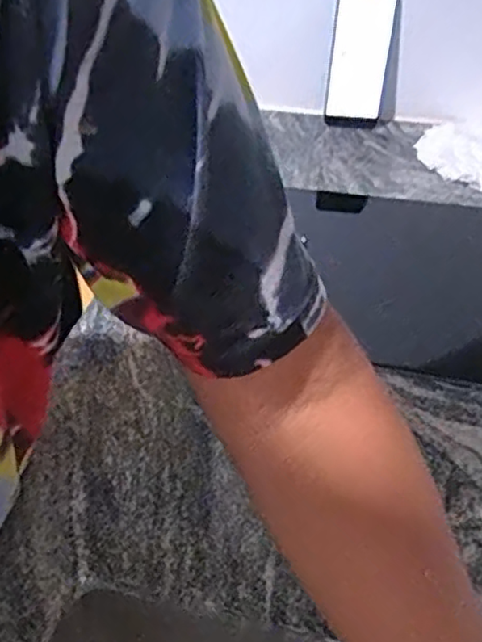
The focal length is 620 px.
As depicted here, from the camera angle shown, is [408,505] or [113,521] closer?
[408,505]

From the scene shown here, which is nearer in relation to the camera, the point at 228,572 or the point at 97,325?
the point at 228,572

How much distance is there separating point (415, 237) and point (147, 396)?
1.330ft

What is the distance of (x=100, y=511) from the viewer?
0.42m

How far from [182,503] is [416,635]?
8.24 inches

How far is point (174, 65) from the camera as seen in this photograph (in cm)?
20.9

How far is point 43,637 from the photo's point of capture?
352 mm

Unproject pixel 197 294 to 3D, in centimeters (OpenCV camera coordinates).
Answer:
(-1.7, -1.0, 23.7)

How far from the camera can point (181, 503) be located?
424mm

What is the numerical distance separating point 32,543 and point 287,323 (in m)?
0.26

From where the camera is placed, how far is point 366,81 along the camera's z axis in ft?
2.86

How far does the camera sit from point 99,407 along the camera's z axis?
19.49 inches

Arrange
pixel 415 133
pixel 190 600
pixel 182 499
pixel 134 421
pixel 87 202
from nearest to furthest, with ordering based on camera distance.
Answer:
pixel 87 202 < pixel 190 600 < pixel 182 499 < pixel 134 421 < pixel 415 133

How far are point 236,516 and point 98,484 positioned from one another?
0.10 m

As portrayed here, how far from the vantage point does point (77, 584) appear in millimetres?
379

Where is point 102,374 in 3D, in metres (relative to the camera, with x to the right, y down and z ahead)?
(-0.120, 0.046, 0.525)

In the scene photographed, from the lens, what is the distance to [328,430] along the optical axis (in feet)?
0.89

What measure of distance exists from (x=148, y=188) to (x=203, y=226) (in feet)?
0.08

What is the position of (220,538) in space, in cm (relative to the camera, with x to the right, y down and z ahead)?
(-1.4, 14.7, 40.5)

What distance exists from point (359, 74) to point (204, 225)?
2.380 ft

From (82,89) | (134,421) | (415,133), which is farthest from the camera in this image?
(415,133)

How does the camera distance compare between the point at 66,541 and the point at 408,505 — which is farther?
the point at 66,541

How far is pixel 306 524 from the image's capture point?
0.883ft
